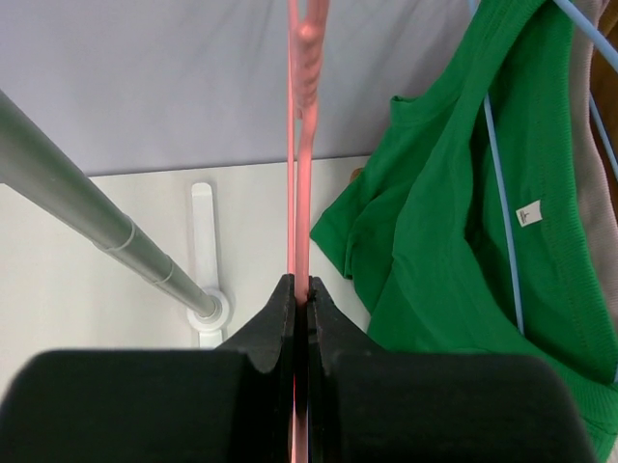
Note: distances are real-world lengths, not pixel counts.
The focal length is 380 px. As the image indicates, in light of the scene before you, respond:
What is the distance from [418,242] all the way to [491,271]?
0.108 meters

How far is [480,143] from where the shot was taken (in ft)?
0.931

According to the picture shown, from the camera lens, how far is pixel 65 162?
132 mm

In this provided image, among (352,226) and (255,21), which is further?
(352,226)

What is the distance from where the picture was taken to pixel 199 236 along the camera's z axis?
52.5 centimetres

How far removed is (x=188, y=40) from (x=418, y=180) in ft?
0.830

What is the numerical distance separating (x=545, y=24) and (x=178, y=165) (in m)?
0.482

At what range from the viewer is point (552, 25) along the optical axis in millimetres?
205

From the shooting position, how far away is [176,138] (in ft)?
1.620

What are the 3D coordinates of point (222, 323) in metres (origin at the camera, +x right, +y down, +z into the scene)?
(-0.113, 0.114, 0.481)

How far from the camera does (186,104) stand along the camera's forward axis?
43.1cm

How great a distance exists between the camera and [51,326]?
19.28 inches

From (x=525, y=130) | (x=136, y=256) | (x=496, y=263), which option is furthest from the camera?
(x=496, y=263)

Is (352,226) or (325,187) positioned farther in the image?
(325,187)

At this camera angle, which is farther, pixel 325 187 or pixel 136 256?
pixel 325 187

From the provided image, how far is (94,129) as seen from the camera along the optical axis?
452 mm

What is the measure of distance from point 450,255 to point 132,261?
0.237 meters

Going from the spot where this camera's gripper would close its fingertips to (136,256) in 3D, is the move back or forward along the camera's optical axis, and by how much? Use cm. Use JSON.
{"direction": "forward", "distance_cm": 5.8}

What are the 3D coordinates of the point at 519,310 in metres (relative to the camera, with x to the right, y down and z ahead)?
(0.132, 0.047, 0.235)

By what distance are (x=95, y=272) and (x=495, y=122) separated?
51.3 centimetres

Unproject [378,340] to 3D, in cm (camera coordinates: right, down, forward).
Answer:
(9.0, 14.0, 49.9)

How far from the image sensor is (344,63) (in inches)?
15.74

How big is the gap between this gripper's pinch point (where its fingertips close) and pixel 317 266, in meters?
0.392

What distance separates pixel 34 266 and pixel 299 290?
54.3 cm

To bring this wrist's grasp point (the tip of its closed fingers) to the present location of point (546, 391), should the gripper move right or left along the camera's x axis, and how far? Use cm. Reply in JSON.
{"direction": "right", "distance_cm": 2.2}

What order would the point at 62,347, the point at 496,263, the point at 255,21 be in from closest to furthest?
1. the point at 496,263
2. the point at 255,21
3. the point at 62,347

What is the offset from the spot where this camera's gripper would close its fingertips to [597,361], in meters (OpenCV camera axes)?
(0.139, 0.041, 0.029)
